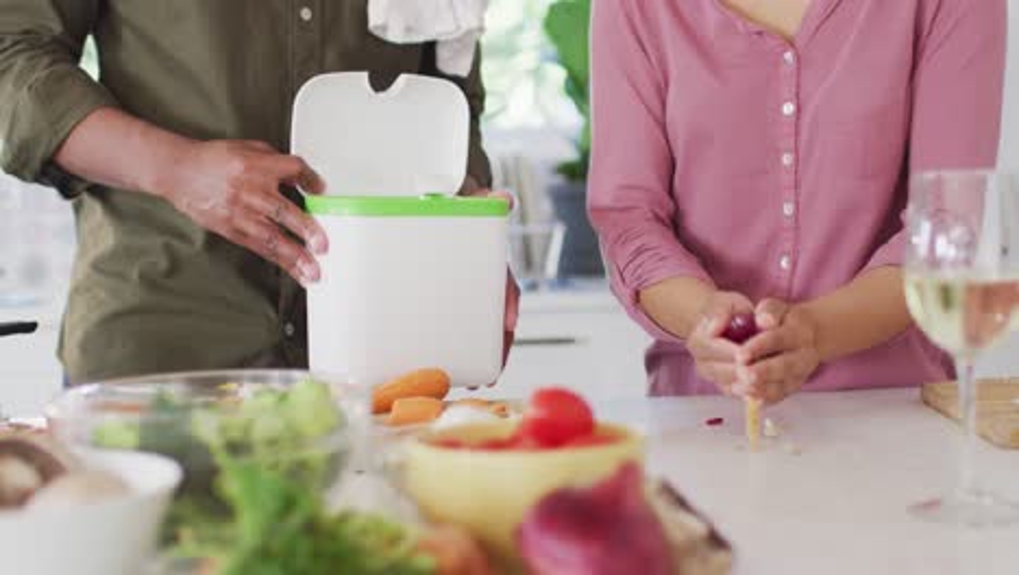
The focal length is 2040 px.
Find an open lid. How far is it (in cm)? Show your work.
Position in the image: (384, 136)
Edge pixels: (292, 125), (467, 144)
Span in the image = √((467 − 292)² + (144 − 125)²) = 176 px
True span ≈ 17.5 cm
Depth = focal length × true span ÷ span in the image = 2040 × 17.5 ÷ 176 = 202.8 cm
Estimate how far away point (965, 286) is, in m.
1.520
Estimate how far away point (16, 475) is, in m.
1.330
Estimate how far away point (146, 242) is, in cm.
220.4
